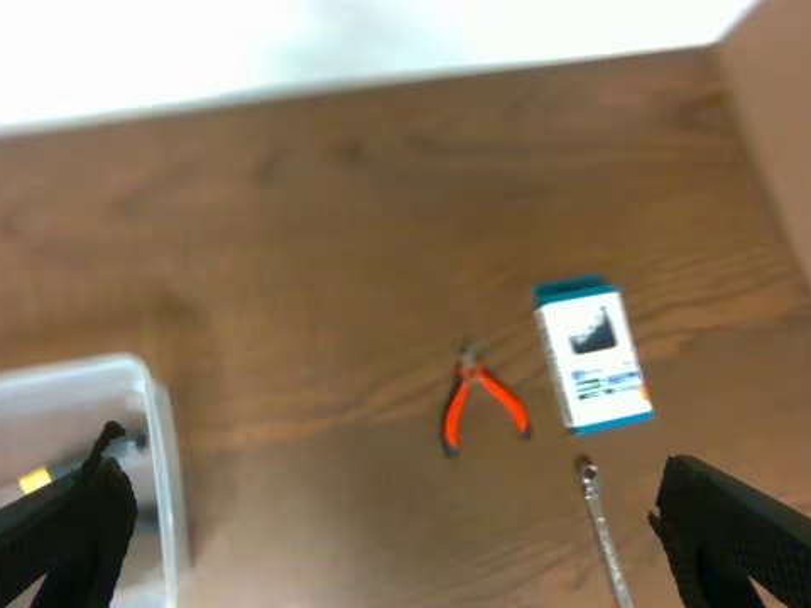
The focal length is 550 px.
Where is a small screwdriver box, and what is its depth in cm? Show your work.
Location: (588, 345)
Opposite edges: (571, 278), (611, 428)
Apparent size = sqrt((611 - 571)**2 + (428 - 278)**2) = 155 px
Actual size ~ 15.1 cm
Depth = focal length * actual size / apparent size = 550 * 15.1 / 155 = 53.6 cm
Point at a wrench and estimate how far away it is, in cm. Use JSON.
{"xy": [588, 472], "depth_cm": 50.2}
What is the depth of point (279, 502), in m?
0.471
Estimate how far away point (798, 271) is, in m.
0.587
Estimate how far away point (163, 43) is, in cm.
46.8
